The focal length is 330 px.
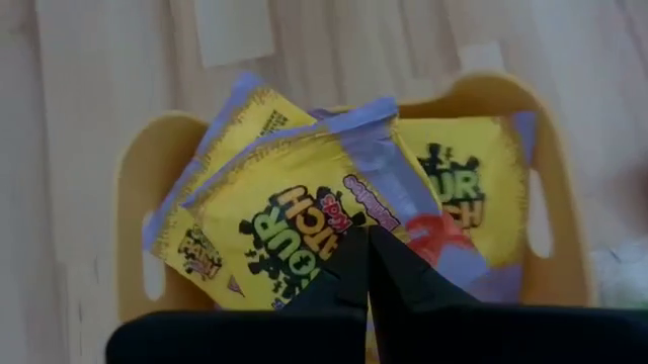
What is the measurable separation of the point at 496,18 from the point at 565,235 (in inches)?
5.00

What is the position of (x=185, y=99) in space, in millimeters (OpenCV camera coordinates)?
(-77, -47, 180)

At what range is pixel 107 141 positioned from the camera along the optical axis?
0.589 feet

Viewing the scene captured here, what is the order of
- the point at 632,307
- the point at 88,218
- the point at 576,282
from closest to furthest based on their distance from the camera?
the point at 576,282 → the point at 632,307 → the point at 88,218

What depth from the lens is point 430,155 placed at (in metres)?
0.118

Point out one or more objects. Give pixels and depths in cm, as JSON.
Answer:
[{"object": "small rectangular yellow plastic tray", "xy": [137, 217], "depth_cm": 11.9}]

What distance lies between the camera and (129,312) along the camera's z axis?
0.112 m

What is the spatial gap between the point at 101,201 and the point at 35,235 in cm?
3.9

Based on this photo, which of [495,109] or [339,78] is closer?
[495,109]

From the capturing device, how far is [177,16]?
7.38 inches

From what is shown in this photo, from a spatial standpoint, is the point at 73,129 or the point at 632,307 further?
the point at 73,129

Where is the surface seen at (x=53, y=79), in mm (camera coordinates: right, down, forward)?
(-155, -59, 186)

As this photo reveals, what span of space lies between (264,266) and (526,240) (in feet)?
0.316

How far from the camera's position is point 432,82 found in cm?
17.4

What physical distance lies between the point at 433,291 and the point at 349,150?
0.182 feet

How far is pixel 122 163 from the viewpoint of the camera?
11.3 centimetres

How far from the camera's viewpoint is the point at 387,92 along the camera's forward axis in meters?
0.175

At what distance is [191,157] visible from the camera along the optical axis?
0.131 meters
